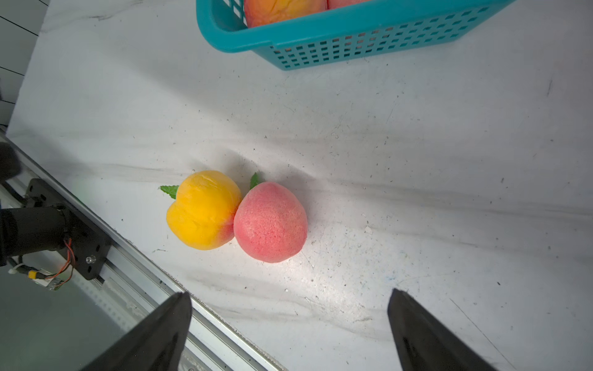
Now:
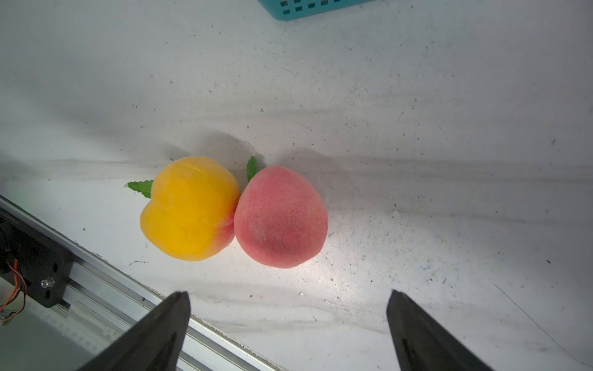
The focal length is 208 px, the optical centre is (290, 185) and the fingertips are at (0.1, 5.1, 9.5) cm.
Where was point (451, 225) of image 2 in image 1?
[414, 243]
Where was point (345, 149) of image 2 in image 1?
[328, 172]
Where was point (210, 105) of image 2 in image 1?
[227, 131]
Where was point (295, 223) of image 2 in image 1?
[277, 226]
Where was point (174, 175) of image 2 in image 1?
[194, 183]
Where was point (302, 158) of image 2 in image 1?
[294, 177]
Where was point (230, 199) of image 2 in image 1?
[233, 205]
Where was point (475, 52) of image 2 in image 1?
[437, 103]
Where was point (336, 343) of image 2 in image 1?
[312, 337]
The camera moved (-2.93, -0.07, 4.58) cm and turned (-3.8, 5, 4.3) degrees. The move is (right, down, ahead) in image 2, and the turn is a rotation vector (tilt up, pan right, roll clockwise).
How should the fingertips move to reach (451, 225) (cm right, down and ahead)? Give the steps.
Match in image 1: (414, 243)
Lens distortion: small
With the camera's turn undone = (414, 243) rotated by (3.8, -5, -4.3) degrees = (392, 218)
Parallax in x = 392 - 451 = -59 px
Pixels from centre = 392 - 290 = 102 px
Depth = (focal length · move right - pixels from centre · move ahead) / parallax = (208 · (-2.93) - 102 · 4.58) / (-59) = (-609.44 - 467.16) / (-59) = -1076.6 / (-59) = 18.2 cm
Right of the camera ≈ 14.2 cm
Down from the camera ≈ 3.2 cm
From the fingertips = (right, down, depth) - fingertips = (14.2, 3.2, 18.2) - (0.1, 5.1, 9.5) = (14.1, -1.9, 8.7) cm
If I closed now, would that point be between the fingertips? no
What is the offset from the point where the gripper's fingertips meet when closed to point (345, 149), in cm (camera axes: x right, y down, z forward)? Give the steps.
Match in image 1: (328, 172)
Lens distortion: small
With the camera's turn undone = (328, 172) rotated by (3.8, -5, -4.3) degrees = (308, 156)
Parallax in x = 308 - 345 = -37 px
Pixels from centre = 308 - 290 = 18 px
Depth = (focal length · move right - pixels from centre · move ahead) / parallax = (208 · (-2.93) - 18 · 4.58) / (-37) = (-609.44 - 82.44) / (-37) = -691.88 / (-37) = 18.7 cm
Right of the camera ≈ 5.0 cm
Down from the camera ≈ -3.0 cm
From the fingertips = (right, down, depth) - fingertips = (5.0, -3.0, 18.7) - (0.1, 5.1, 9.5) = (4.9, -8.1, 9.2) cm
If I closed now, would that point be between the fingertips? no
